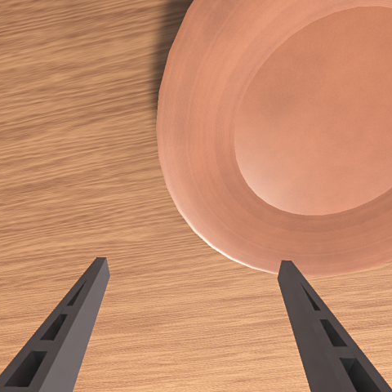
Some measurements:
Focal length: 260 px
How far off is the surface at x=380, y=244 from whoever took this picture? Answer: 22.8 centimetres or so.
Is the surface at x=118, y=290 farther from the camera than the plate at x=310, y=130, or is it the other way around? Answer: That would be the surface at x=118, y=290.
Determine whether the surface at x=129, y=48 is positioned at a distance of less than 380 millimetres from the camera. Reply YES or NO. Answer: YES
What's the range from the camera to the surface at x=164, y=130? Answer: Looks like 17.0 centimetres.
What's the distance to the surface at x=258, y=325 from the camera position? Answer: About 31.3 centimetres from the camera.
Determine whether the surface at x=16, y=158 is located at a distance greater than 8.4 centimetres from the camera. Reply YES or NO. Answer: YES
